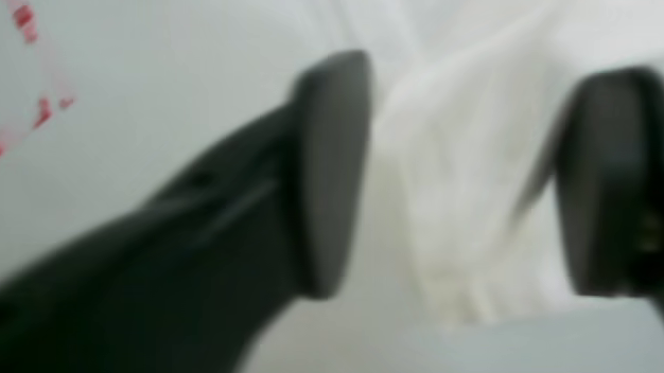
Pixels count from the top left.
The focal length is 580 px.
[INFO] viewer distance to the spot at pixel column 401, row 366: 8 in
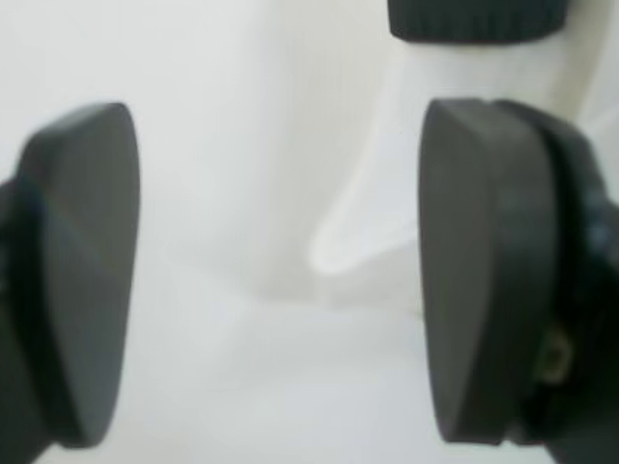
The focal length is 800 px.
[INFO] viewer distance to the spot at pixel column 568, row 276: 3 in
